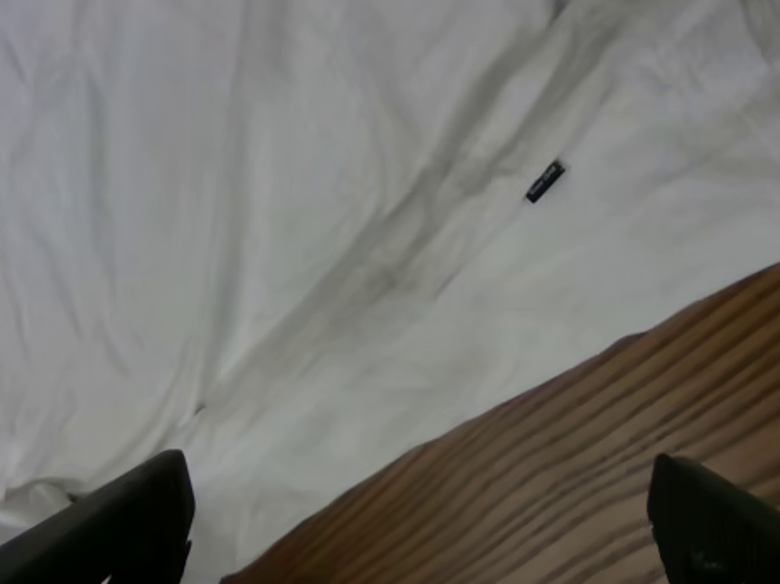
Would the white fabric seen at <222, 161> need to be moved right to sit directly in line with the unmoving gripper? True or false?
true
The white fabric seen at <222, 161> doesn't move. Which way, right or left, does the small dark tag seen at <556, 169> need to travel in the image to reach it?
left
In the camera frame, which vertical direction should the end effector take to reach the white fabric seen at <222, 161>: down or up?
up
